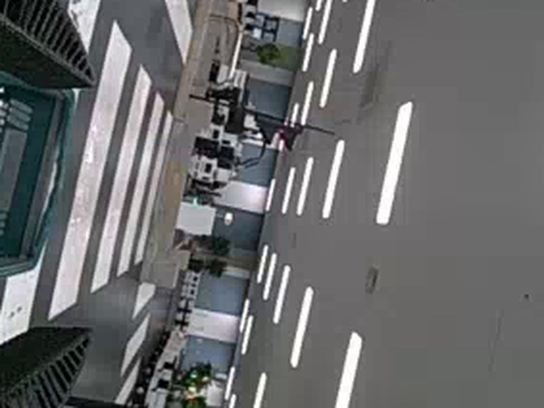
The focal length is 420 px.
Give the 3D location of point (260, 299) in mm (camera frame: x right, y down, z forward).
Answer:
(-343, 2671, 11656)

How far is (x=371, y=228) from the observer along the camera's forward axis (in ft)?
15.185

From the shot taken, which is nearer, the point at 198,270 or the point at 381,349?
the point at 381,349

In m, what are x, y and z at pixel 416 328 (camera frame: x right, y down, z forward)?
(1.092, 0.948, 3.221)

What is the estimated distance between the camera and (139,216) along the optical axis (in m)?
5.384

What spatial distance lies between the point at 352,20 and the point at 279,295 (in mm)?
5702

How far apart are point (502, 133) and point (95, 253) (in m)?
3.402

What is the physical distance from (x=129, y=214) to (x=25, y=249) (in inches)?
180.18

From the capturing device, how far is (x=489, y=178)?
276.0cm

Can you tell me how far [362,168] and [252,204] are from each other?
1003.7 cm

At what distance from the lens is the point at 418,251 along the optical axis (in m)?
3.492

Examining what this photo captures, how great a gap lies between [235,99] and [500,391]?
25.202 ft

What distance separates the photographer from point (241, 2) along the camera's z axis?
7.392 meters

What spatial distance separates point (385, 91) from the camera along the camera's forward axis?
527.1 centimetres

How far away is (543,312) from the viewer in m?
2.069

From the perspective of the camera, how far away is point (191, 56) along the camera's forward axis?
6.348m

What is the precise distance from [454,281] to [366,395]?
156.4cm

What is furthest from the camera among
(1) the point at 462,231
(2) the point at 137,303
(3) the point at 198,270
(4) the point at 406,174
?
(3) the point at 198,270

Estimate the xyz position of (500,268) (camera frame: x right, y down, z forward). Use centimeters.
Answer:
(130.5, 37.1, 244.3)

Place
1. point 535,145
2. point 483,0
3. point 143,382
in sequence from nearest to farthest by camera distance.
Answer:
point 535,145
point 483,0
point 143,382

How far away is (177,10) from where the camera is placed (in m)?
5.042

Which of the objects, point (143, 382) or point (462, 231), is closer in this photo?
point (462, 231)

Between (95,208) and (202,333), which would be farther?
(202,333)
